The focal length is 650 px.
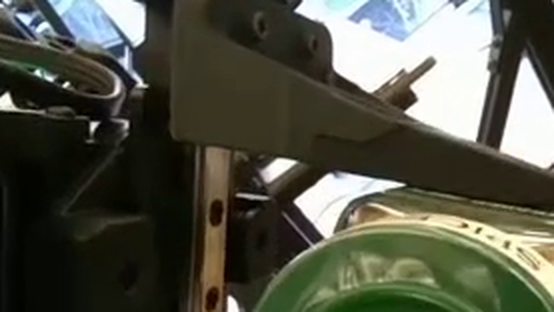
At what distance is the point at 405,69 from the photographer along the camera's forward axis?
1.09 metres

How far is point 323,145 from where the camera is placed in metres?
0.13

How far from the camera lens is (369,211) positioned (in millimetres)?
114

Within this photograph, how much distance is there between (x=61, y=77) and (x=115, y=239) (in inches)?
1.95

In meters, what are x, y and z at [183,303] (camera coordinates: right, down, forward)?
(-0.021, 0.033, 0.150)

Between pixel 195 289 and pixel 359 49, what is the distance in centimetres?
119.6

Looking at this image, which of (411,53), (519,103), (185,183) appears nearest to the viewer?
(185,183)

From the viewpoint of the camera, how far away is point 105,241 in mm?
133

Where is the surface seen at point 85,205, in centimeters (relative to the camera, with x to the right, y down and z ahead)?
(-3.8, 1.0, 14.0)

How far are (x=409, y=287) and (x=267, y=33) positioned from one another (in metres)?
0.08

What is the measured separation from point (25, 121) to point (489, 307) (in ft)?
0.32

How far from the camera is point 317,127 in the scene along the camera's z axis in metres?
0.13

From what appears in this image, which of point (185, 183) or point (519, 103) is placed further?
point (519, 103)

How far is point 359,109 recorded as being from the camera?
4.88 inches

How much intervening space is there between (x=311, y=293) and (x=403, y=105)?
3.263 ft

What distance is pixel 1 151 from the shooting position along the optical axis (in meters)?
0.13

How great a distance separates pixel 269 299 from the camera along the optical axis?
0.276 ft

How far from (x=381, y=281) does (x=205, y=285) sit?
8.2cm

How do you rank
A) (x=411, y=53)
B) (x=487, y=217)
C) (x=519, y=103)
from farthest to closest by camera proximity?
(x=411, y=53) → (x=519, y=103) → (x=487, y=217)

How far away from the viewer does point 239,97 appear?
0.412ft

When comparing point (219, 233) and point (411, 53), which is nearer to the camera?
point (219, 233)

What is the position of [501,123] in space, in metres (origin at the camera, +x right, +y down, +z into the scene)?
(0.223, -0.034, 0.628)

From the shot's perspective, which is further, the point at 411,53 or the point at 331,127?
the point at 411,53
